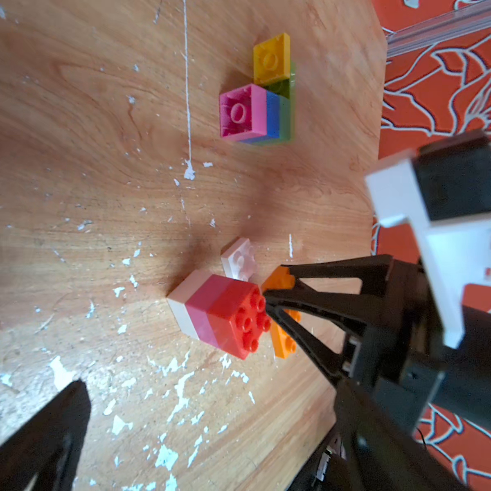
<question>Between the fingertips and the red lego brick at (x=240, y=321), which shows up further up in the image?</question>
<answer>The red lego brick at (x=240, y=321).</answer>
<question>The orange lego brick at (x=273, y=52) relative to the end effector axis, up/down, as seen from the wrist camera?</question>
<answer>Up by 4.5 inches.</answer>
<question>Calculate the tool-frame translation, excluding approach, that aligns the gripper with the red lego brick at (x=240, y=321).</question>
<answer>Right by 0.7 inches / down by 0.8 inches.</answer>
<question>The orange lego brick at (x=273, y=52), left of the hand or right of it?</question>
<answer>Right.</answer>
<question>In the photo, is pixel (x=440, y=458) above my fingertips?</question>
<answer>No.</answer>
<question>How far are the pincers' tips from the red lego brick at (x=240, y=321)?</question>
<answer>2.5 inches.</answer>
